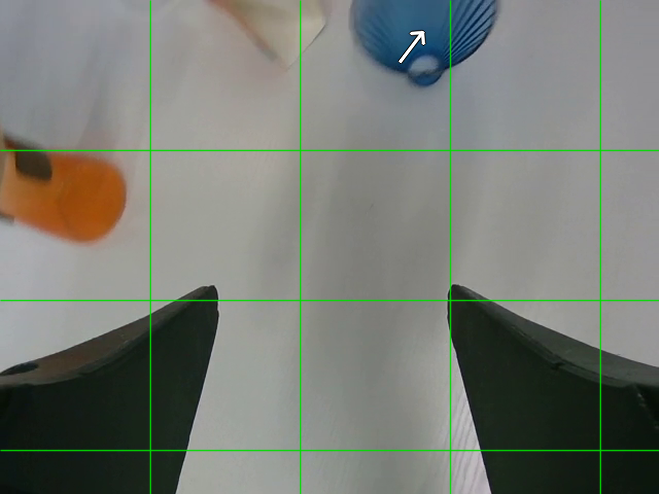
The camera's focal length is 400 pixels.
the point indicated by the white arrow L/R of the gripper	right
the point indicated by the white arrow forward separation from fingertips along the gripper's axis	246 millimetres
